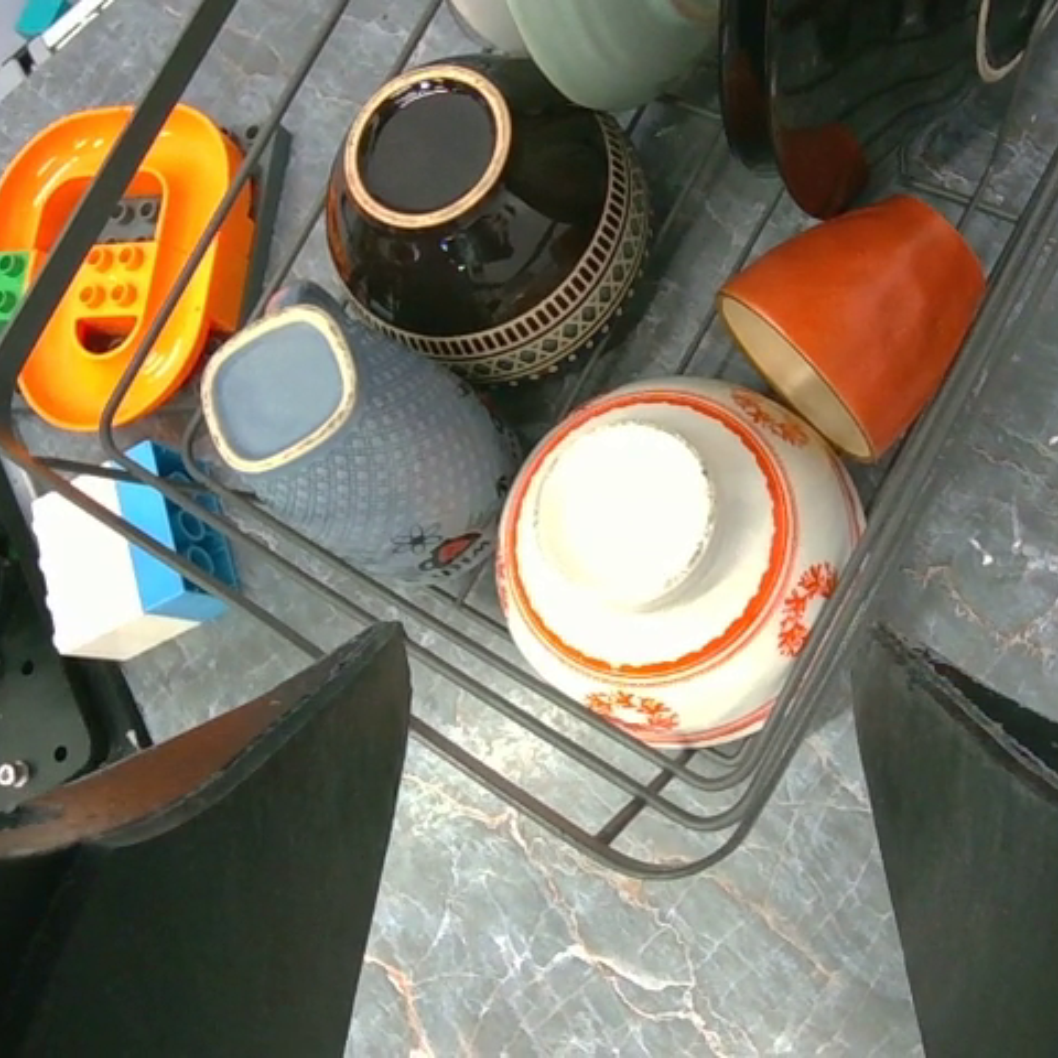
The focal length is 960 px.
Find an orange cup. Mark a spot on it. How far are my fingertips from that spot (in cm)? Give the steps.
Where the fingertips would meet: pixel (630, 639), depth ≈ 15.0 cm
Orange cup: pixel (849, 307), depth ≈ 24.5 cm
Ahead = object depth - fingertip depth = 24.5 - 15.0 = 9.5 cm
Right of the fingertips ≈ 5.5 cm
Down from the fingertips ≈ -7.5 cm
Straight-line distance = sqrt(ahead^2 + right^2 + down^2) = sqrt(9.5^2 + 5.5^2 + (-7.5)^2) = 13.3 cm
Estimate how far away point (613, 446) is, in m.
0.247
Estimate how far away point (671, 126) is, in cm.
35.8
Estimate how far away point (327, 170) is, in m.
0.400
